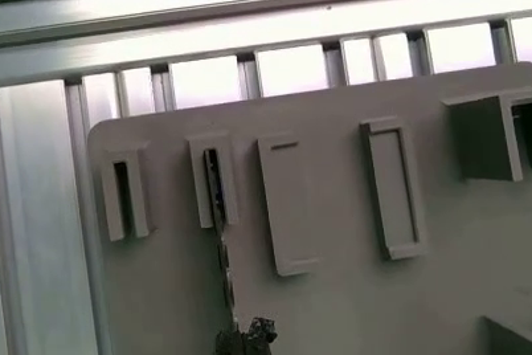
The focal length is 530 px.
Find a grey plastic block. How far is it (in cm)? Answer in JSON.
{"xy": [388, 145], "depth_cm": 22.3}
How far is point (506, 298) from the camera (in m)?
0.229
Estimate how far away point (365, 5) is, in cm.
24.4
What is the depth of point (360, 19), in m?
0.243
